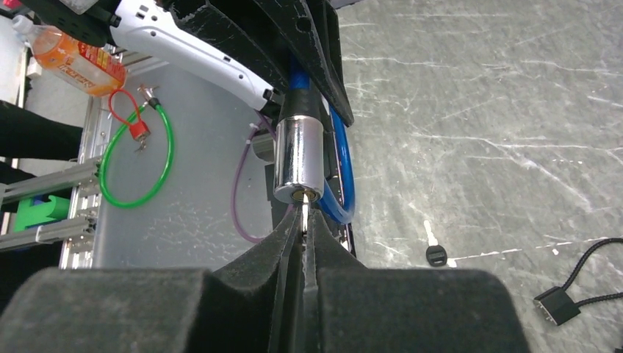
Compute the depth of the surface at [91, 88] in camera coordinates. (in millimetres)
about 710 millimetres
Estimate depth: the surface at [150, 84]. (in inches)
about 28.4 inches
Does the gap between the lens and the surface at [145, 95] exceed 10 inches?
yes
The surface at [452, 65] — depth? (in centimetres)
about 52.6 centimetres
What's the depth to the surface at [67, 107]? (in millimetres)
about 2042 millimetres
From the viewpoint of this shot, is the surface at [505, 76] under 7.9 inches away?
no
